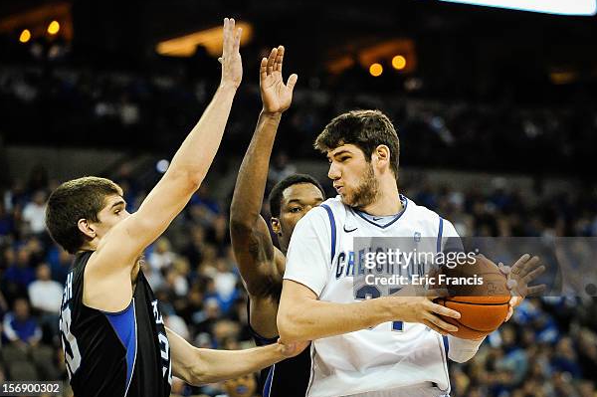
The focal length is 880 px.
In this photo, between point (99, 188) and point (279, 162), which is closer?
point (99, 188)

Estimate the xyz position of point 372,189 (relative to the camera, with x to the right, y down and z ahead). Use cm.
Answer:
(34, -4, 397)

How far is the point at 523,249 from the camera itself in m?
11.6

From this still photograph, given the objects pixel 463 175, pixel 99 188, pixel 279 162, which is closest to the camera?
pixel 99 188

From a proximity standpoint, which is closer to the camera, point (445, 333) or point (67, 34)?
point (445, 333)

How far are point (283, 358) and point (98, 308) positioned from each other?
3.37ft

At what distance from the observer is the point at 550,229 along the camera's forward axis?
19.0 metres

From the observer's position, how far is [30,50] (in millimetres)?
19019

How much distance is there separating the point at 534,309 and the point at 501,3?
9.44m

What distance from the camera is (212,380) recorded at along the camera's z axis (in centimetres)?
468

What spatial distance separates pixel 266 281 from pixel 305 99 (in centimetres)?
1677

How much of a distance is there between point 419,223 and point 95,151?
14719 mm

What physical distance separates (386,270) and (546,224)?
636 inches

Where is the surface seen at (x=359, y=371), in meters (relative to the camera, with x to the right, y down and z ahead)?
(0.26, 0.75, 3.79)

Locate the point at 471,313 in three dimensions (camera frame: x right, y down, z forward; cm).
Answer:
(68, 45, 344)

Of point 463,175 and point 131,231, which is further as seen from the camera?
point 463,175

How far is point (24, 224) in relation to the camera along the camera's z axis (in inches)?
524

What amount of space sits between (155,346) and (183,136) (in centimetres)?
1398

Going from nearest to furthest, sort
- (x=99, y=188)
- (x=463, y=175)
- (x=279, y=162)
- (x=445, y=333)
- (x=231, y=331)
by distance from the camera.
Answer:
(x=445, y=333) → (x=99, y=188) → (x=231, y=331) → (x=279, y=162) → (x=463, y=175)

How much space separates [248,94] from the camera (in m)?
19.4

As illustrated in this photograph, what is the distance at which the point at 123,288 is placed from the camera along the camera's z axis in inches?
149

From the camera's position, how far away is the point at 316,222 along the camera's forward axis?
3857 millimetres

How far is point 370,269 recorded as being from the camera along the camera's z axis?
384cm
